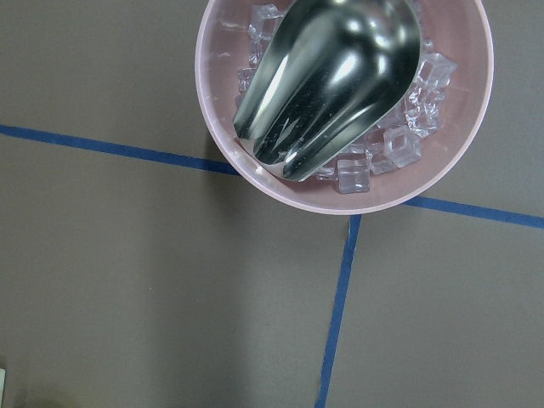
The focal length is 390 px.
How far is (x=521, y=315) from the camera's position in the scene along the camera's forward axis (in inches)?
14.54

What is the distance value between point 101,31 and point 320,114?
0.226 m

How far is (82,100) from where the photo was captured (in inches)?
14.41

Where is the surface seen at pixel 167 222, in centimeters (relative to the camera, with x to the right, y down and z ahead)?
(-9.9, 1.9, 37.2)

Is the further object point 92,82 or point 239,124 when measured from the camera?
point 92,82

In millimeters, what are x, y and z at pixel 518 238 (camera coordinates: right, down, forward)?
(228, 33, 365)

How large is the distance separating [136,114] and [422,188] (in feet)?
0.849

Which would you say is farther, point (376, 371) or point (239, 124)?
point (376, 371)

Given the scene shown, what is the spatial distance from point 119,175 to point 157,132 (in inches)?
2.16

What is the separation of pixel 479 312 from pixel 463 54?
234mm

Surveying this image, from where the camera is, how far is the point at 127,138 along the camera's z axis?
36.7 cm

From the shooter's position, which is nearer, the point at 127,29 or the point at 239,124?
the point at 239,124

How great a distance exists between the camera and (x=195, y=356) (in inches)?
14.93

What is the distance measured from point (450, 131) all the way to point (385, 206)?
80 millimetres

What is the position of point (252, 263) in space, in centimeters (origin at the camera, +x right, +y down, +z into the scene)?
(-2.0, 5.7, 37.2)

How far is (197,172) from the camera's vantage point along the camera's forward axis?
36.8cm

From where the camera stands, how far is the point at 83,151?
36.9 cm

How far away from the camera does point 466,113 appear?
0.281 m

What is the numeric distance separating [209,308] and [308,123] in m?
0.201

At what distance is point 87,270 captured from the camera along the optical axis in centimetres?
37.6

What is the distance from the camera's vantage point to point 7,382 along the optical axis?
38.5 centimetres
